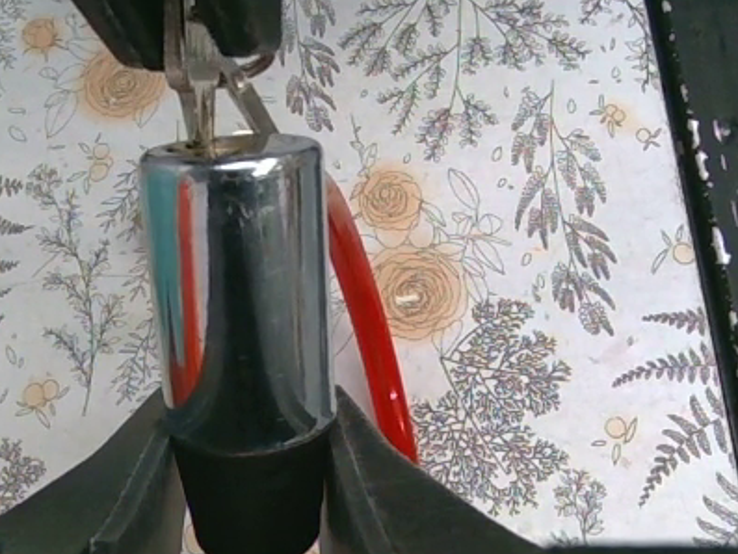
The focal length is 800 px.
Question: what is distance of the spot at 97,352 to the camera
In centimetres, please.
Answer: 32.8 centimetres.

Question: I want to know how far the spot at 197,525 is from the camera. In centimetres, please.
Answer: 11.2 centimetres.

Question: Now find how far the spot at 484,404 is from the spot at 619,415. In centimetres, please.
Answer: 4.8 centimetres.

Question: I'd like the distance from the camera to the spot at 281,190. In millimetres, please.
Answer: 98 millimetres.

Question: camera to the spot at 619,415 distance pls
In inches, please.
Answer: 12.0 inches.

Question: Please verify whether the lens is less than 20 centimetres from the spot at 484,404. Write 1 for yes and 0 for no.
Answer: 0

